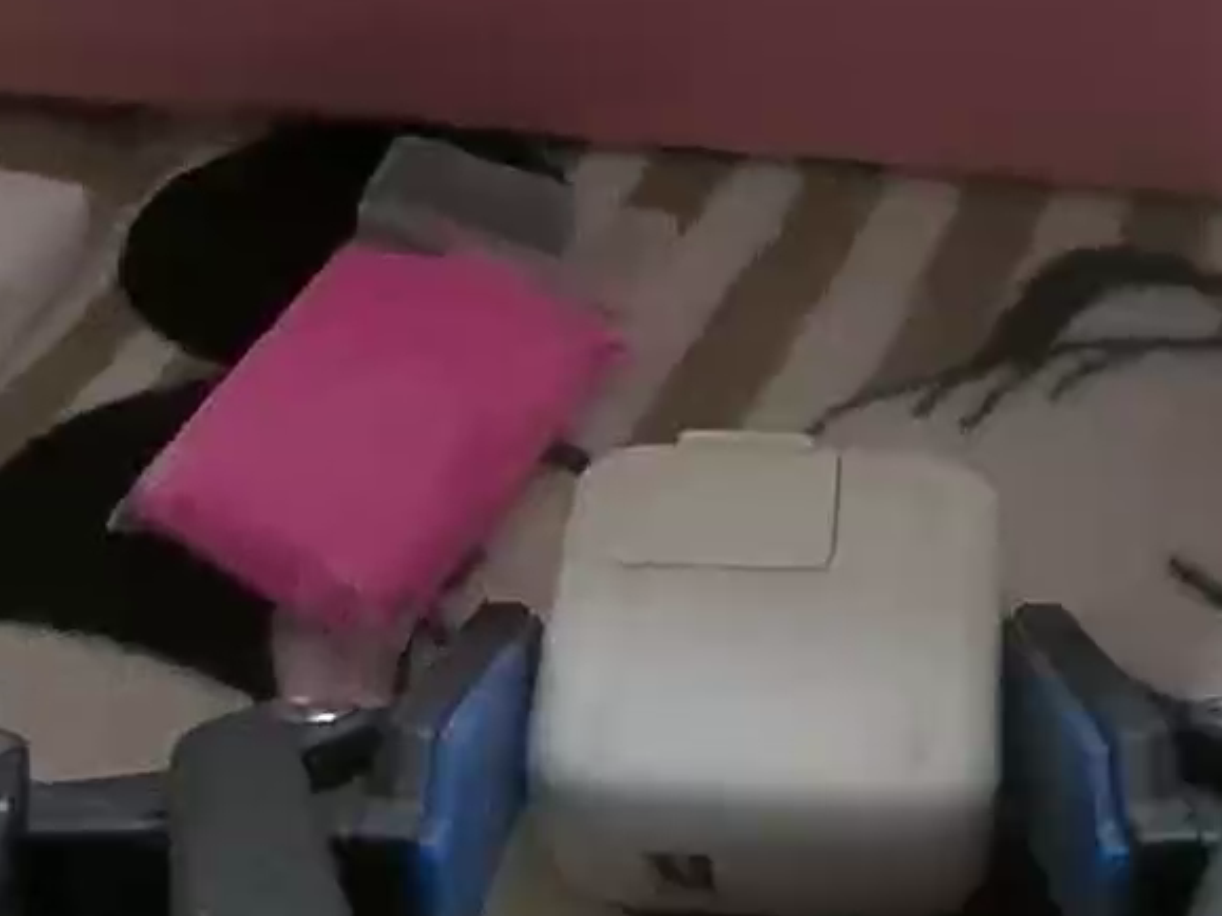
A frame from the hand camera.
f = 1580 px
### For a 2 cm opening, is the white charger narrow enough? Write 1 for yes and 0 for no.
0

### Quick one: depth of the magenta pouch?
19 cm

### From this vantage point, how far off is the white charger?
12 cm

